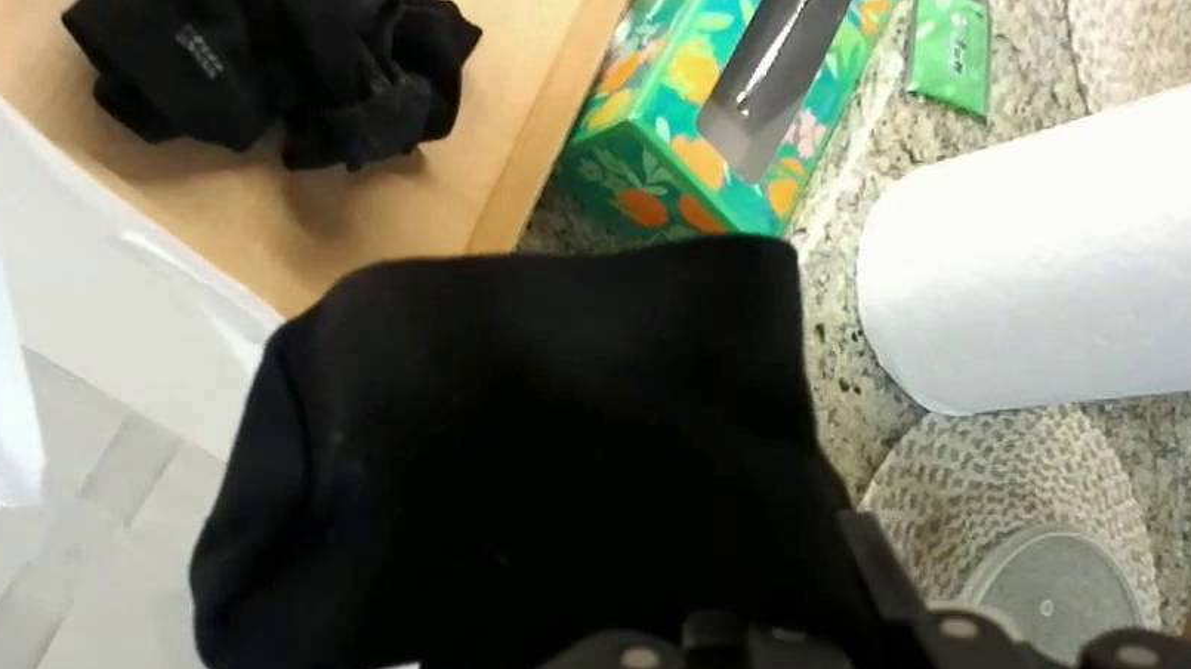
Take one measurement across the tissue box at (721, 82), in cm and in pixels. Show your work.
True span ≈ 13.8 cm
Edges: (617, 32), (829, 135)
Span in pixels = sqrt((829 - 617)^2 + (135 - 32)^2) = 236 px
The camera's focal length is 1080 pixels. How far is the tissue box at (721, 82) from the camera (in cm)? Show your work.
Depth = focal length * true span / span in pixels = 1080 * 13.8 / 236 = 63.2 cm
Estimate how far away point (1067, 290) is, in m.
0.536
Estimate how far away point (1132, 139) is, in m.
0.516
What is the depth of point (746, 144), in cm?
61.5
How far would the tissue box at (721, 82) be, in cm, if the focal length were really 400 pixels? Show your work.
Depth = focal length * true span / span in pixels = 400 * 13.8 / 236 = 23.4 cm
